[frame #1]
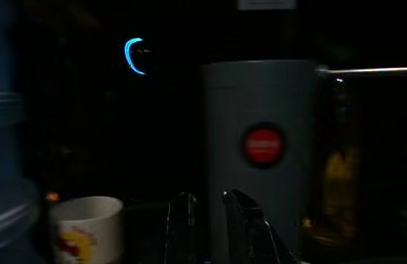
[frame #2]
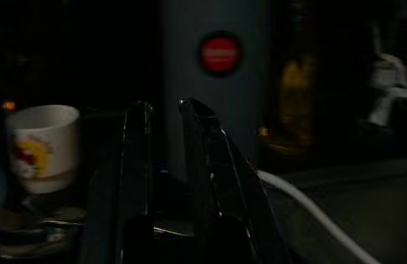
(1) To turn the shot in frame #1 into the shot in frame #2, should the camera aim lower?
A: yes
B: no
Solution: A
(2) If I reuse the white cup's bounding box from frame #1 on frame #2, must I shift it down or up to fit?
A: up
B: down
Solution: A
